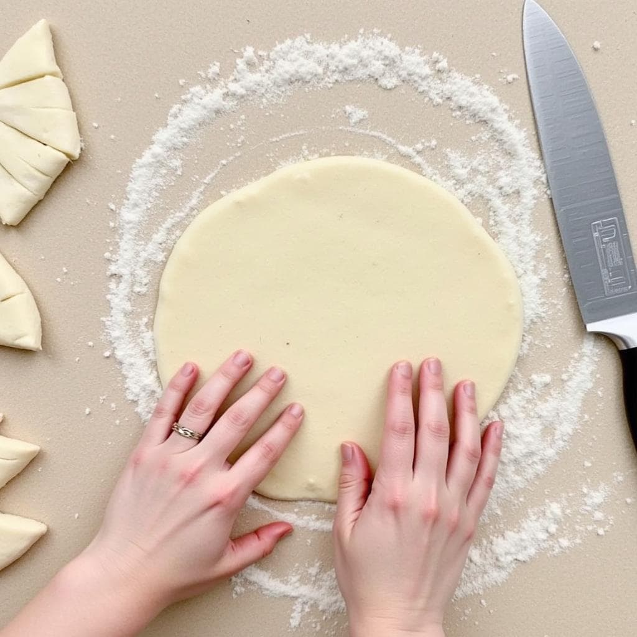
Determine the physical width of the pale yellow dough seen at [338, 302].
The estimated width of the pale yellow dough seen at [338, 302] is 26.5 centimeters.
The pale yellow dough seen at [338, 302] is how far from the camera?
From where the picture was taken, the pale yellow dough seen at [338, 302] is about 65.8 centimeters away.
